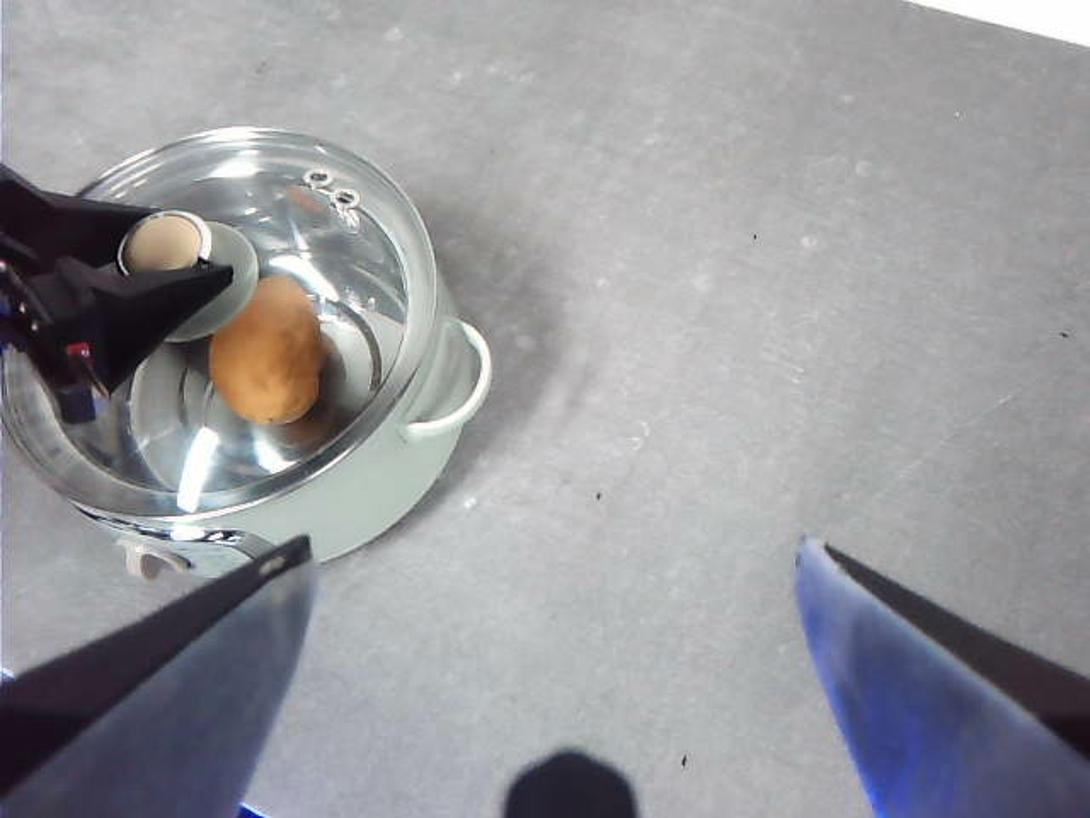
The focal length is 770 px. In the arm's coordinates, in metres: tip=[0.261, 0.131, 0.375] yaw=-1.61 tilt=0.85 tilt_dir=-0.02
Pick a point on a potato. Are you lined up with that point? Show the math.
Potato: at (266, 353)
Where the gripper would land if lowered vertically: (562, 730)
Offset right in the image ≈ -0.173 m
Offset up in the image ≈ 0.192 m
Image right, in the arm's axes = (cos(yaw), sin(yaw)) = (cos(-1.61), sin(-1.61)) = (-0.039, -0.999)
Image up, in the arm's axes = (-sin(yaw), cos(yaw)) = (0.999, -0.039)
Move = offset right × image right + offset up × image up = -0.173 × (-0.039, -0.999) + 0.192 × (0.999, -0.039) = (0.199, 0.165) m
Goal = tip + move = (0.261, 0.131) + (0.199, 0.165) = (0.460, 0.296) m
Length of the move = √(0.199² + 0.165²) = 0.259 m
Lined up (within 0.02 m)? 0.259 ≥ 0.02, so no
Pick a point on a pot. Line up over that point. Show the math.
Pot: at (367, 486)
Where the gripper would land if lowered vertically: (562, 730)
Offset right in the image ≈ -0.109 m
Offset up in the image ≈ 0.116 m
Image right, in the arm's axes = (cos(yaw), sin(yaw)) = (cos(-1.61), sin(-1.61)) = (-0.039, -0.999)
Image up, in the arm's axes = (-sin(yaw), cos(yaw)) = (0.999, -0.039)
Move = offset right × image right + offset up × image up = -0.109 × (-0.039, -0.999) + 0.116 × (0.999, -0.039) = (0.120, 0.104) m
Goal = tip + move = (0.261, 0.131) + (0.120, 0.104) = (0.381, 0.235) m
Length of the move = √(0.120² + 0.104²) = 0.159 m
Lined up before the move (within 0.02 m)? 0.159 ≥ 0.02, so no
